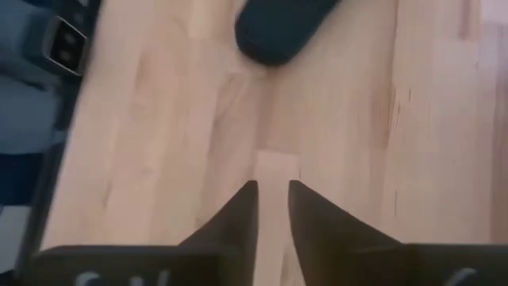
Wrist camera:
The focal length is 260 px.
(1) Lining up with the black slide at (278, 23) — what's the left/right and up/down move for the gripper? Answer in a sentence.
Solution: In the plane perpendicular to the gripper's axis, the tool must move to align with the black slide at (278, 23) by 15 millimetres to the right and 79 millimetres up.
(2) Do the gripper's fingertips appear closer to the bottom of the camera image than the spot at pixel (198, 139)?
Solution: Yes.
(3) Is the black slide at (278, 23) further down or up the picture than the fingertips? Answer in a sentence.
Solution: The black slide at (278, 23) is further up in the picture.
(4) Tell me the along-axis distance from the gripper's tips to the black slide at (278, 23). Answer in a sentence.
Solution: The fingertips would draw even with the black slide at (278, 23) after a forward move of 190 millimetres.
